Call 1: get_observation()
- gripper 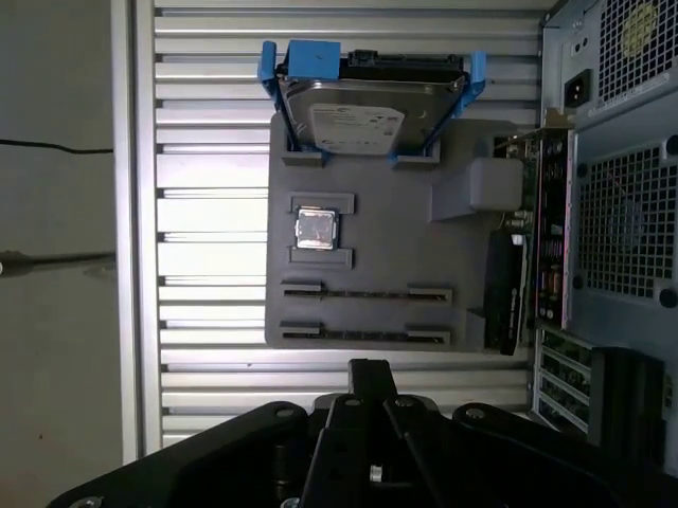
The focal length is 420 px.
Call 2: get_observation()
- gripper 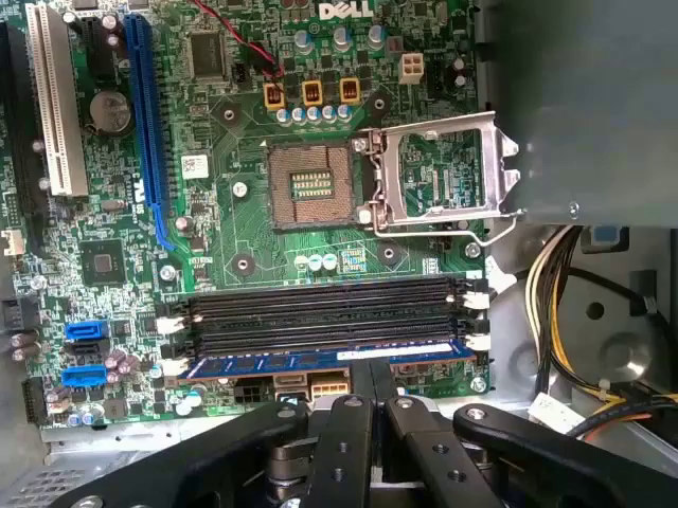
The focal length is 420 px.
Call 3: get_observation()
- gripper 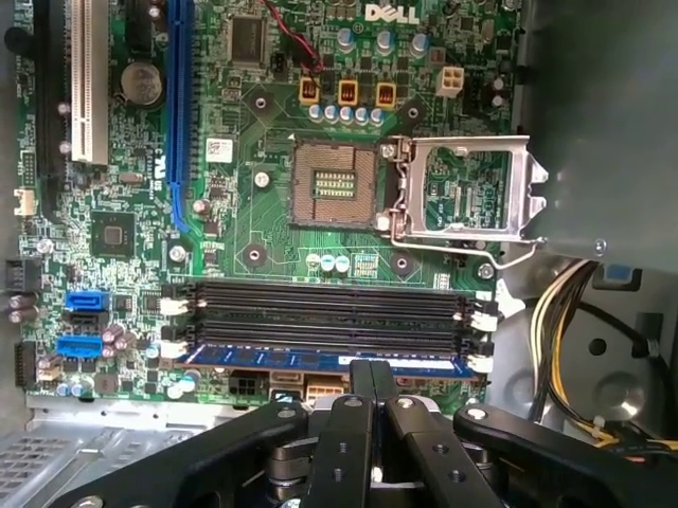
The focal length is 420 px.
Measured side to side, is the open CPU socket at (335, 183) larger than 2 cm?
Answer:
yes
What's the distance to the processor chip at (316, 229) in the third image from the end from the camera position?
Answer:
35.5 cm
